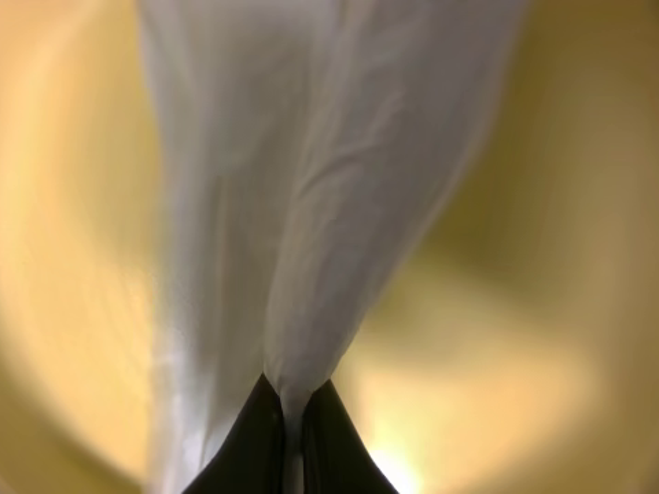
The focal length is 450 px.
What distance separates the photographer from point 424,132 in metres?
0.103

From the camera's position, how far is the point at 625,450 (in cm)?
10.7

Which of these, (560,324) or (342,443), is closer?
(342,443)

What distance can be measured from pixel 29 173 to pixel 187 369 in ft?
0.229

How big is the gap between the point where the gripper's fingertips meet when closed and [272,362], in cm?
1.9

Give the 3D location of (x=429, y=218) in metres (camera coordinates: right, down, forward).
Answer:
(0.023, -0.007, 0.106)

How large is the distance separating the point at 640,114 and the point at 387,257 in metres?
0.061

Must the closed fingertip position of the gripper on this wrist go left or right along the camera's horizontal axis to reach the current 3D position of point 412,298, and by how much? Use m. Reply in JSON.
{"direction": "right", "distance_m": 0.029}

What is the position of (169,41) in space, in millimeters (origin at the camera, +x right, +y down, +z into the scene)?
(-38, -49, 103)

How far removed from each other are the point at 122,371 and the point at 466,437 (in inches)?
3.86

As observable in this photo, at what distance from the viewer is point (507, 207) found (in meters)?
0.104

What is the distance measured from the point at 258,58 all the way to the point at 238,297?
0.058 meters

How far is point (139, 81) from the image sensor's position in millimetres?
109

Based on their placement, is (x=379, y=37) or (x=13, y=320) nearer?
(x=379, y=37)

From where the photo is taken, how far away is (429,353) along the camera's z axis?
114 millimetres

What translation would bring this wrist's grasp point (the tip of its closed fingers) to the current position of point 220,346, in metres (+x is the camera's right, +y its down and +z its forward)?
(-0.019, -0.009, 0.019)

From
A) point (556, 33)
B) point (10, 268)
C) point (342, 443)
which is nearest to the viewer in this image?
point (342, 443)

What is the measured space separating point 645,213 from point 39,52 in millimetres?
146

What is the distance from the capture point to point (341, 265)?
0.106 metres

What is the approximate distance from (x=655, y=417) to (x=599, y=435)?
0.040ft

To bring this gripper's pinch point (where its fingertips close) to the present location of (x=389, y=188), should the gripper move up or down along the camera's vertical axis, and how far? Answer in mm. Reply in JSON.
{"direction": "up", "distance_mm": 48}

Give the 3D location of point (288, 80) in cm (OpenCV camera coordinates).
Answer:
(-1.0, -3.9, 10.3)

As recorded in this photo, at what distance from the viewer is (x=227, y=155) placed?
0.351 feet

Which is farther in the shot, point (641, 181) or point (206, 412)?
point (206, 412)

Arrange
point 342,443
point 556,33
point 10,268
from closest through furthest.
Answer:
point 342,443
point 556,33
point 10,268

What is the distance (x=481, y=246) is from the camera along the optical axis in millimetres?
106

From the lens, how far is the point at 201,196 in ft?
0.360
